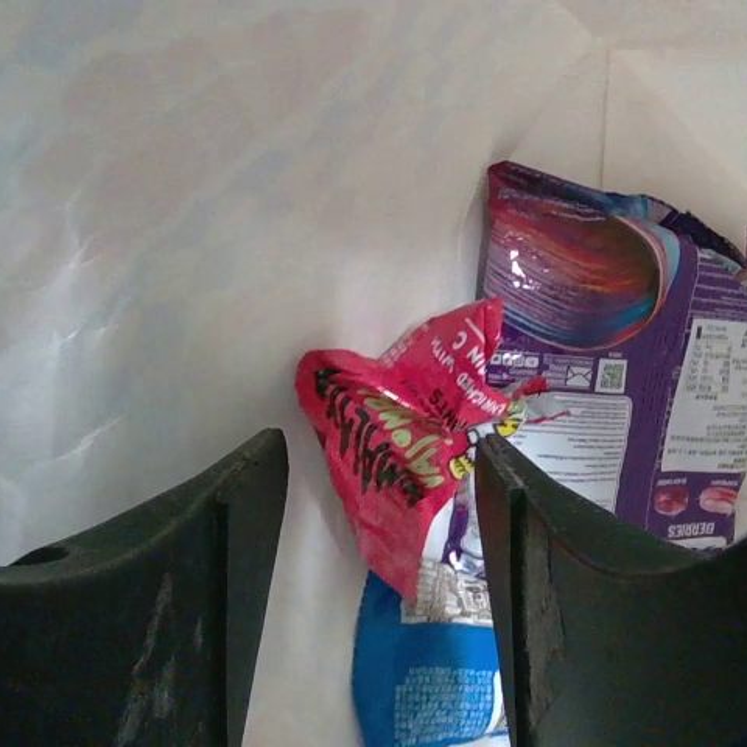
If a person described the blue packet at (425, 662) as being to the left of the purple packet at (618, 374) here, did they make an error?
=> no
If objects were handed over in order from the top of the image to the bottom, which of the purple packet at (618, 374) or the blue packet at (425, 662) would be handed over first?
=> the purple packet
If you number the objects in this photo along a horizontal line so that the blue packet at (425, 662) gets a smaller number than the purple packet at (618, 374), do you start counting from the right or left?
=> left
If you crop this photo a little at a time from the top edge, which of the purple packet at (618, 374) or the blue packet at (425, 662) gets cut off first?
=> the purple packet
